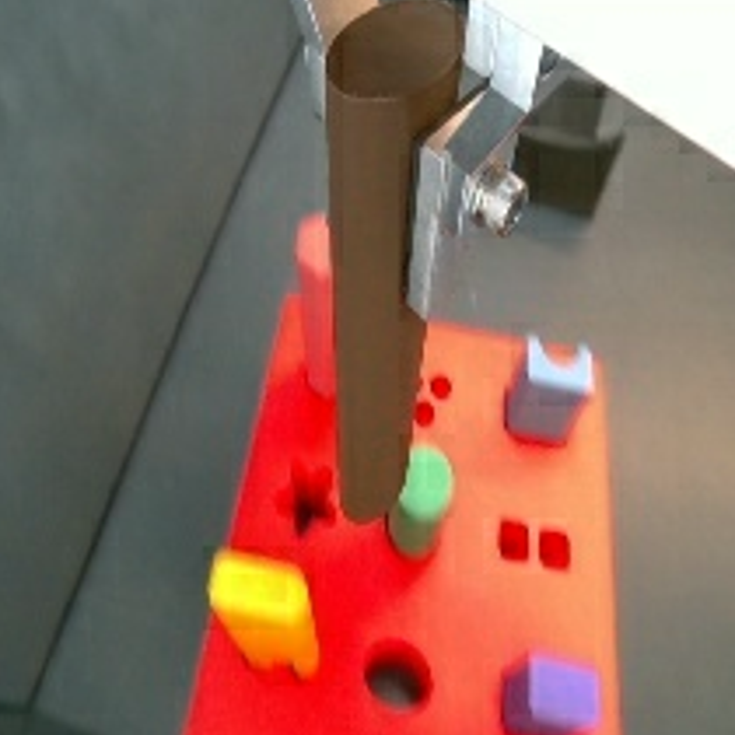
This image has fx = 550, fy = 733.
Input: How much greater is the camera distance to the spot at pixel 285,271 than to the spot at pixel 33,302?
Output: 0.116 metres
